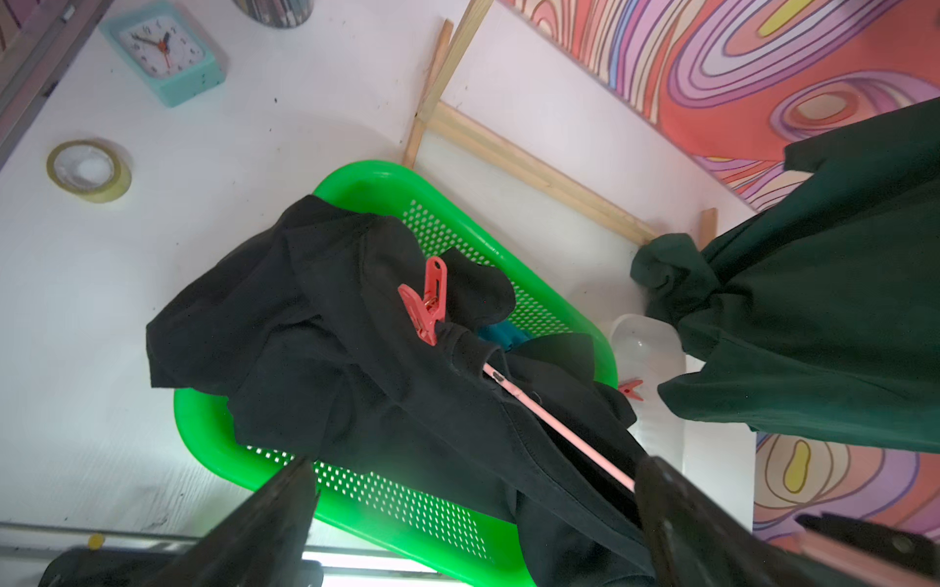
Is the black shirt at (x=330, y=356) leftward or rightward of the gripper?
left
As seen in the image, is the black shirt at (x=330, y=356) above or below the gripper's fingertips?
above
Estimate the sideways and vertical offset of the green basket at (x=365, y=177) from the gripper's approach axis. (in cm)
left 9.4 centimetres, then up 3.9 centimetres
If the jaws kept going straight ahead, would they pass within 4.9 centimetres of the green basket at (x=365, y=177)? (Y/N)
N
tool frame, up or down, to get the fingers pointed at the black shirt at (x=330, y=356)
down
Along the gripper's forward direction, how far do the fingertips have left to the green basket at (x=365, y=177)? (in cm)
24.0 centimetres
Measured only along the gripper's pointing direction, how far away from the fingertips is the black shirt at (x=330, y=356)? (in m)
0.138 metres
